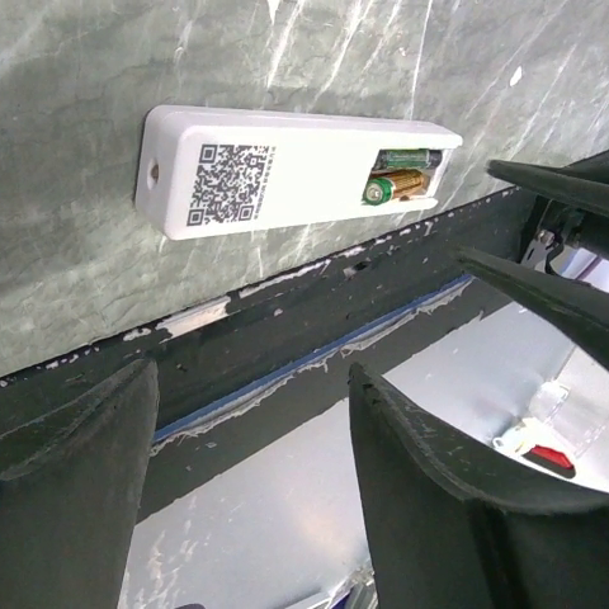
whats the distance to the QR code label from the gripper fingers
Answer: 61 mm
How far ahead along the tool axis is the green battery @ (x=392, y=159) from the TCP?
Answer: 103 mm
Say whether the arm needs to shift left or right to align with the green battery @ (x=392, y=159).
Answer: right
